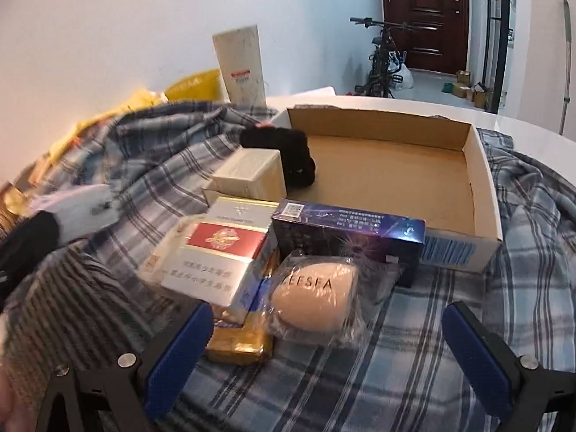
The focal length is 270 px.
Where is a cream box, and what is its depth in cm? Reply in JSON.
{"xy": [249, 173], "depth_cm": 20.6}
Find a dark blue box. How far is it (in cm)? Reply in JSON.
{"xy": [349, 234], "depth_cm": 16.5}
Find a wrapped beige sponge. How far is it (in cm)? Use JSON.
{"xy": [313, 298], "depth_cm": 13.5}
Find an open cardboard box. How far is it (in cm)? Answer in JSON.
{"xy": [483, 176], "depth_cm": 21.5}
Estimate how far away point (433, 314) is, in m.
0.17
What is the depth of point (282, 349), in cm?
16.0
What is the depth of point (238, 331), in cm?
15.0
